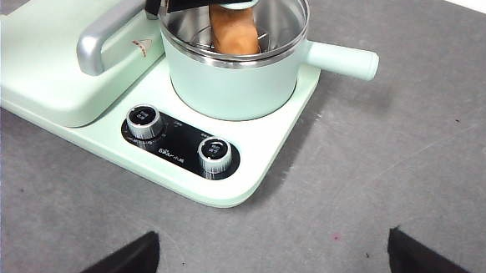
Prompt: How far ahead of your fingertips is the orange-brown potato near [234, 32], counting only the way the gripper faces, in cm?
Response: 30.7 cm.

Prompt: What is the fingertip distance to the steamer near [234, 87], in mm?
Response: 276 mm.

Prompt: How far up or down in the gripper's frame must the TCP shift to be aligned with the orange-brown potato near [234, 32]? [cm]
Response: Up by 4.6 cm.

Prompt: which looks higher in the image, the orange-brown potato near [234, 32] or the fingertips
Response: The orange-brown potato near [234, 32].

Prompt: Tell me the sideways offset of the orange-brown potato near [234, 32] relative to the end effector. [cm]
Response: Left by 4.1 cm.

